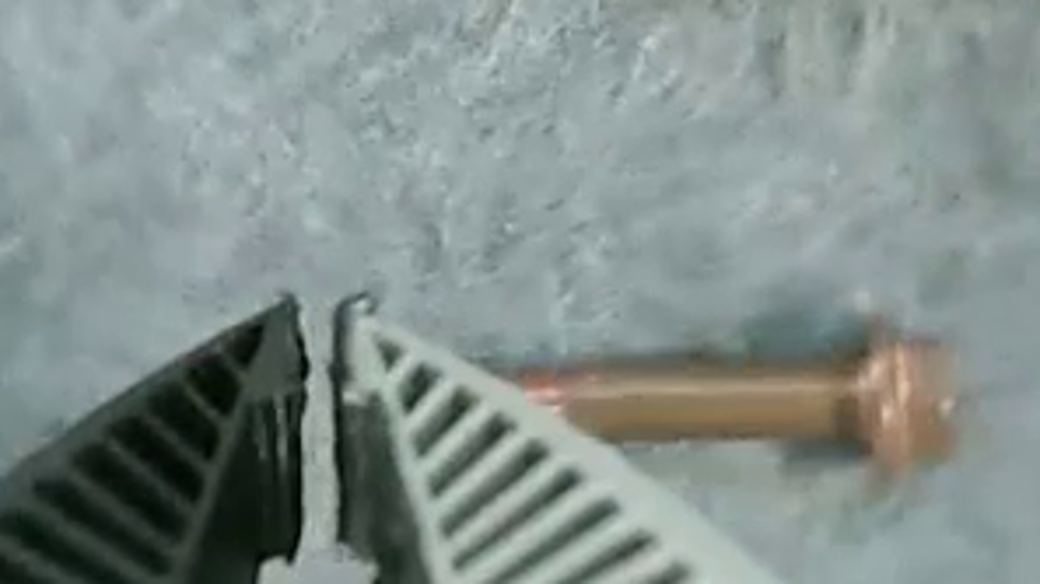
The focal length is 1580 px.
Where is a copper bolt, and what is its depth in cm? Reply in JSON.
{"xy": [716, 396], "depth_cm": 20.0}
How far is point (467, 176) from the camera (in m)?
0.219
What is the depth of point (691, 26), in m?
0.215
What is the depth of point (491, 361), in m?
0.213
